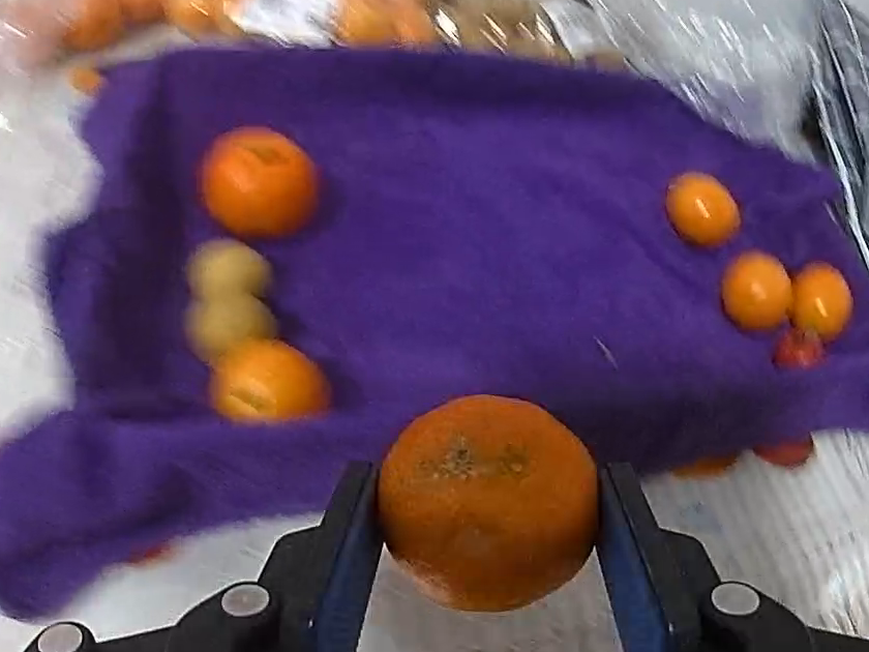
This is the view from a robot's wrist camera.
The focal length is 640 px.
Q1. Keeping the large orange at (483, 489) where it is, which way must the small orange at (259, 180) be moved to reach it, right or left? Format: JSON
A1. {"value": "right"}

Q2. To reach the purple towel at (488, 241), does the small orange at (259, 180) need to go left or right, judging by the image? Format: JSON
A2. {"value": "right"}

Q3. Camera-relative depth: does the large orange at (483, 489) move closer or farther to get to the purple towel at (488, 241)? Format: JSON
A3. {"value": "farther"}

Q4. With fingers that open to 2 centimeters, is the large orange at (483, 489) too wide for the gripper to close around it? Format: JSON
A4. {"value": true}

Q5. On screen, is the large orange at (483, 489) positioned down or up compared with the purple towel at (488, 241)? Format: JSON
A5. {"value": "down"}

